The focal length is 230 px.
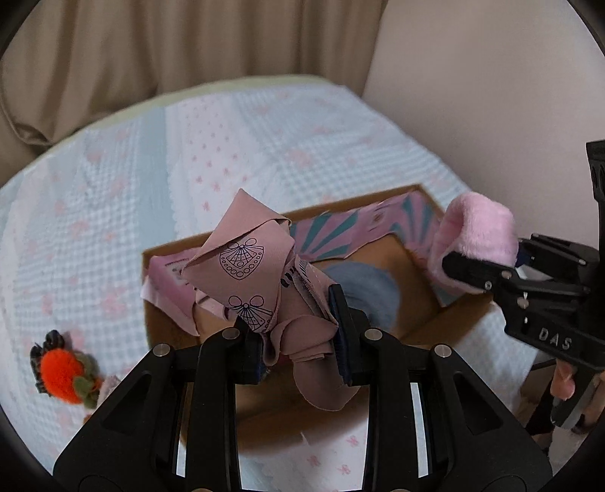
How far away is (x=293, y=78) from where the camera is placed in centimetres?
66.1

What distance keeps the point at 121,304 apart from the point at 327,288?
0.282 metres

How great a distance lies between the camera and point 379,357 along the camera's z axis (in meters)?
0.066

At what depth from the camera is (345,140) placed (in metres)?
0.459

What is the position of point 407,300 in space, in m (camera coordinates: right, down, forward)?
(0.136, 0.090, 0.273)

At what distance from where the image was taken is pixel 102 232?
0.274 meters

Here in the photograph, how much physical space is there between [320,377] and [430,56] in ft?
2.691

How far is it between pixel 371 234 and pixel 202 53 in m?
0.761

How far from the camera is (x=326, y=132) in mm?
468

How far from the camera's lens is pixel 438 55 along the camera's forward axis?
45.9cm

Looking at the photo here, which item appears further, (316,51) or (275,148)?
(316,51)

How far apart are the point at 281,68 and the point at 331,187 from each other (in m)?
0.661

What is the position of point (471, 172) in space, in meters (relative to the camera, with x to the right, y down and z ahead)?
(0.496, -0.174, 0.538)

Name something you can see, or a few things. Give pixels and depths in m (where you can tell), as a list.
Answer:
- open cardboard box (427, 303): 0.271 m
- pale wall (492, 83)
- plush (477, 242): 0.116 m
- orange pompom hair clip (64, 375)
- dusty-pink printed cloth (250, 273): 0.084 m

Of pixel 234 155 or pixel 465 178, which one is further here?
pixel 465 178

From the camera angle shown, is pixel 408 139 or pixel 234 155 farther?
pixel 408 139

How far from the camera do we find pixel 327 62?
0.706 metres

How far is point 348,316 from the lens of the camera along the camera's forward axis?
9.2 cm
